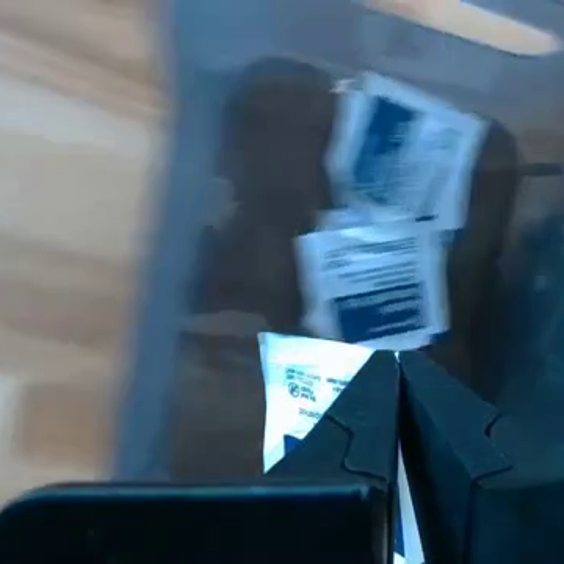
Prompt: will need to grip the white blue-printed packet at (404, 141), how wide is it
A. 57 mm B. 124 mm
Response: A.

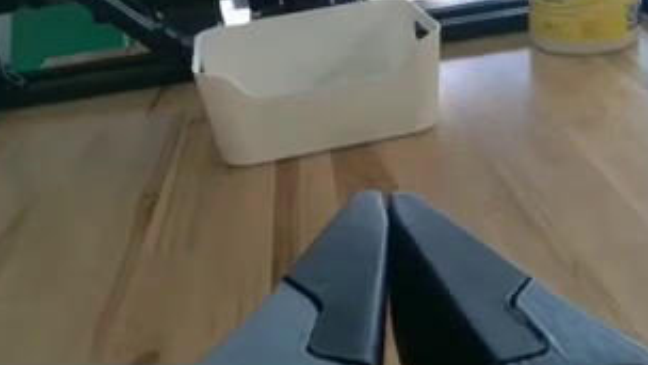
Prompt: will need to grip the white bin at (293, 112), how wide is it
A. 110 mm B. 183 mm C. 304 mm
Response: B.

